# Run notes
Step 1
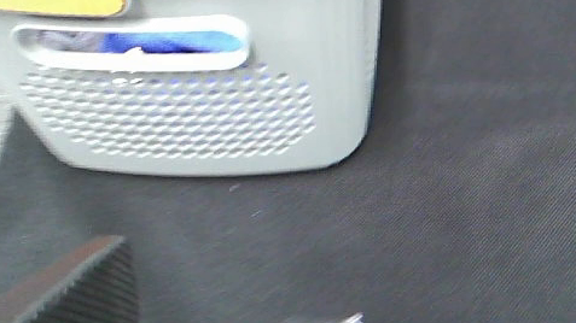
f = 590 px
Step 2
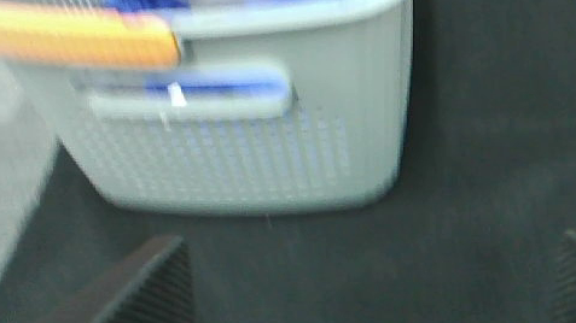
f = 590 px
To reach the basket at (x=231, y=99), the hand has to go left.
